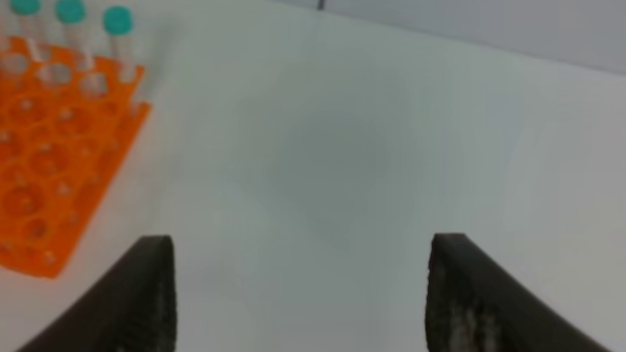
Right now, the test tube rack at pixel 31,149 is 37.1 cm from the gripper tips.
